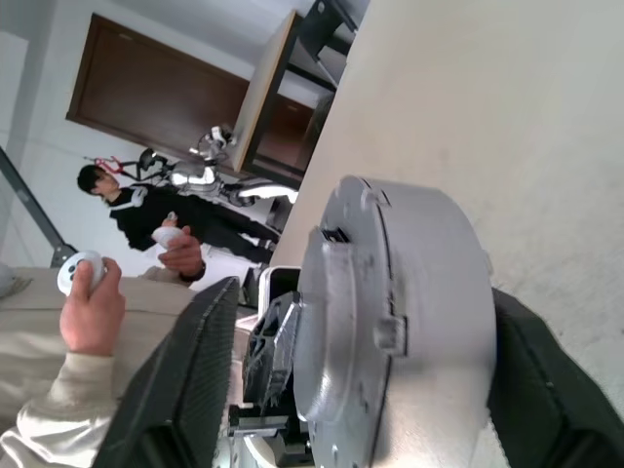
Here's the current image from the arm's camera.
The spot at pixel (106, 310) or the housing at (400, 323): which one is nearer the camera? housing at (400, 323)
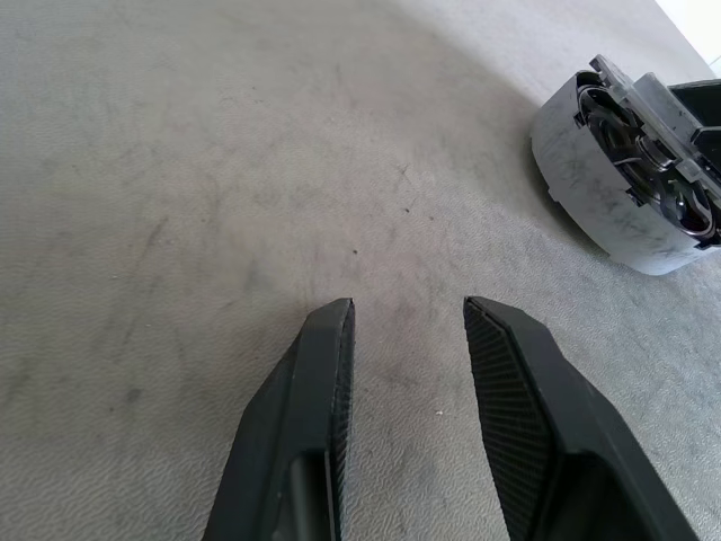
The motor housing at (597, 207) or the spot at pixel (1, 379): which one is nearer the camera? spot at pixel (1, 379)
